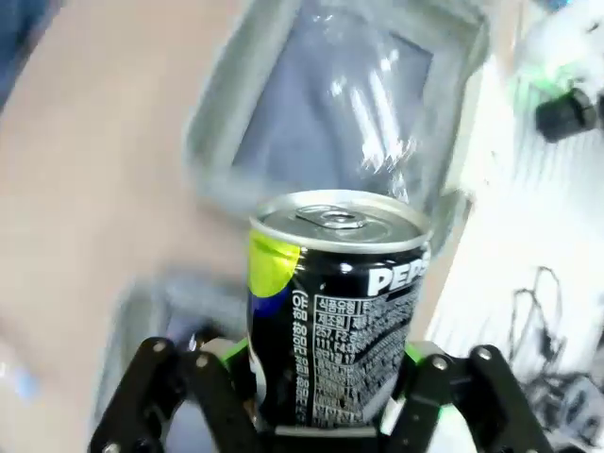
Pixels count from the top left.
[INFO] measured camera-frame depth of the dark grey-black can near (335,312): 8 cm
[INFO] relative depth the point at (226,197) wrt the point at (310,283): 21 cm
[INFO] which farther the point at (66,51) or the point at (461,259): the point at (461,259)
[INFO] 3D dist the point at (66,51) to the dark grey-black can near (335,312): 45 cm
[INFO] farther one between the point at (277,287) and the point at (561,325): the point at (561,325)
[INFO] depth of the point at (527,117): 52 cm
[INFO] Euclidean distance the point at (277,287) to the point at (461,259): 48 cm
